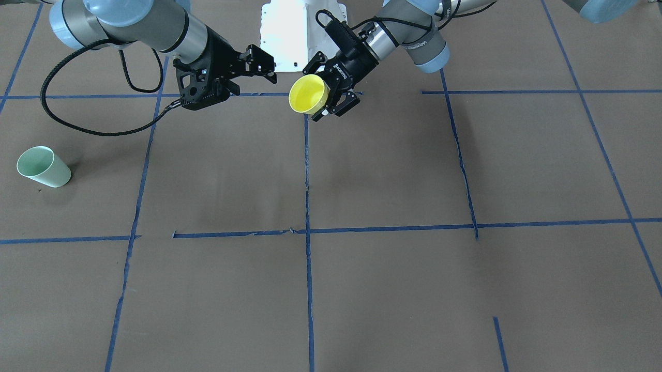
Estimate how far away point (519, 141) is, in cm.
96.6
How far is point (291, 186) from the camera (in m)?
0.882
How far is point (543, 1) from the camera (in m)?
1.195
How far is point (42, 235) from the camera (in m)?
0.808
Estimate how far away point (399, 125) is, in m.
0.970
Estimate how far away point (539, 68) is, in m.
1.073
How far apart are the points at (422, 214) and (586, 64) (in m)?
0.738
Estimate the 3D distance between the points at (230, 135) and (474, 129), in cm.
65.4
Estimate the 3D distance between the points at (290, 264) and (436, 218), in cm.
36.2
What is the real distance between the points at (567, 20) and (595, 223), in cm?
70.3
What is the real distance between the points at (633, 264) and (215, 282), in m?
0.966
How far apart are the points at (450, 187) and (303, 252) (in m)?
0.400
